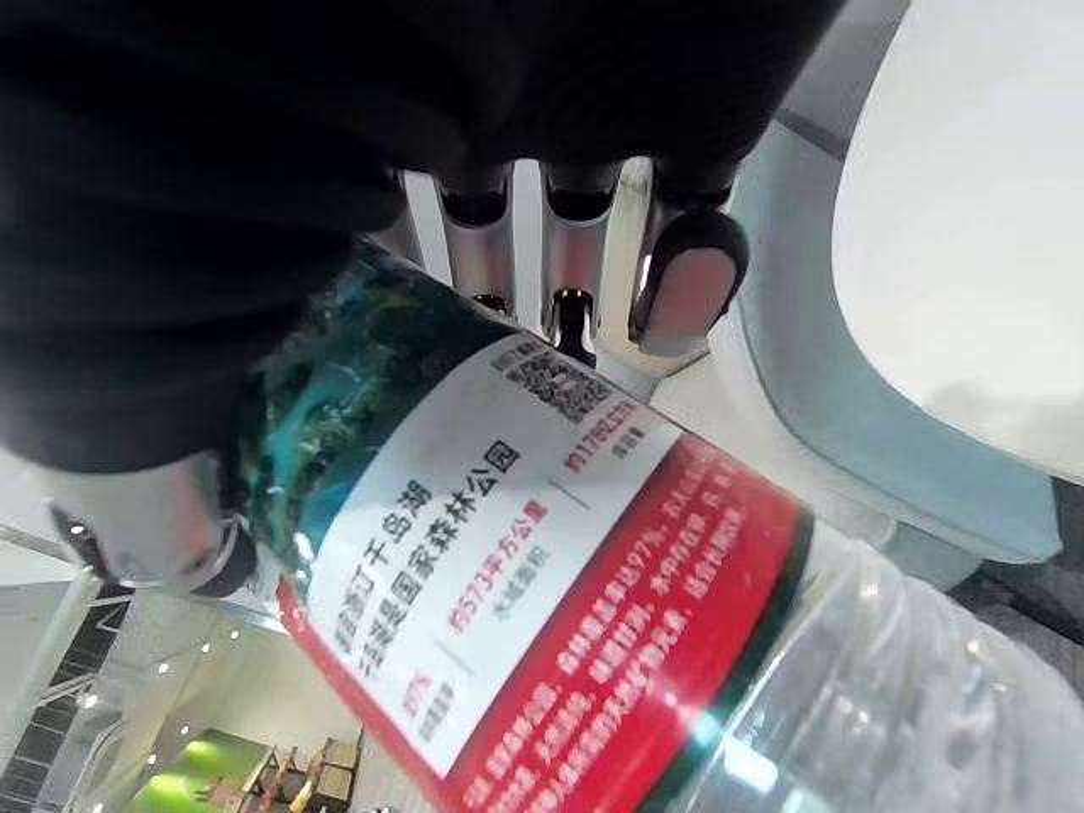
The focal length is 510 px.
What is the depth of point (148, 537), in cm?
7.9
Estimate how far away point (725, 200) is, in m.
0.096
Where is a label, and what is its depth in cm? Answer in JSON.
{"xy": [547, 568], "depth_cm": 6.4}
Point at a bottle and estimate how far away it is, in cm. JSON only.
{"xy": [569, 610], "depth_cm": 6.3}
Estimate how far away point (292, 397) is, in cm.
7.8
